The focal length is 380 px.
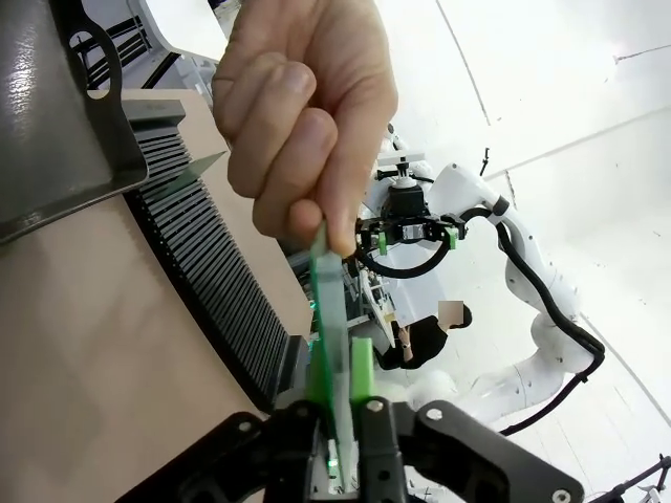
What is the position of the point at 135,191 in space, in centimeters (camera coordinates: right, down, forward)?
(-23.3, -7.7, 39.5)

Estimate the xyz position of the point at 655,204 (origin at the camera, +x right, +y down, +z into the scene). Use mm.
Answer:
(4469, -736, 3913)

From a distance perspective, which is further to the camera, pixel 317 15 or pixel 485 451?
pixel 317 15

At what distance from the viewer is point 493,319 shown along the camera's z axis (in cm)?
381.4

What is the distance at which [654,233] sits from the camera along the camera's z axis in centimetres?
355.2

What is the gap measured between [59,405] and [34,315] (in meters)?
0.072

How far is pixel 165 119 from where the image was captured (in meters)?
0.477

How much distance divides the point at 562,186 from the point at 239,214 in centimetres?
445.3

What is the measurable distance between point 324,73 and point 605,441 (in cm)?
325.7

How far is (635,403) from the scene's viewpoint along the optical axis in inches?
88.00

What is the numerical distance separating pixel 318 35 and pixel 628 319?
4.020m

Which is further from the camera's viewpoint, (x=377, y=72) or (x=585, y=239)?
(x=585, y=239)

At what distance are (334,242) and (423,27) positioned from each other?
4.076m

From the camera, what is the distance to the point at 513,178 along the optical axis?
402.7 centimetres

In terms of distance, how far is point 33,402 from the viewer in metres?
0.196

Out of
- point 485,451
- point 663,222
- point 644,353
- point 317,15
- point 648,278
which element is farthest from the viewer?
point 663,222

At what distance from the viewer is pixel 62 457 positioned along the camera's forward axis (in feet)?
0.649

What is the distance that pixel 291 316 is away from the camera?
0.782 metres

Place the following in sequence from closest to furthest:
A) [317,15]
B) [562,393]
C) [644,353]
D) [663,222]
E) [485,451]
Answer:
[485,451] < [317,15] < [562,393] < [644,353] < [663,222]

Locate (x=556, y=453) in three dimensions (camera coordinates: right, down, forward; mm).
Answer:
(1705, 1516, 2313)

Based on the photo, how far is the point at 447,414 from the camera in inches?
3.99

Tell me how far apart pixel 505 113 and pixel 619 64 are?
1.741m

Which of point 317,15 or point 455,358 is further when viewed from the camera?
point 455,358
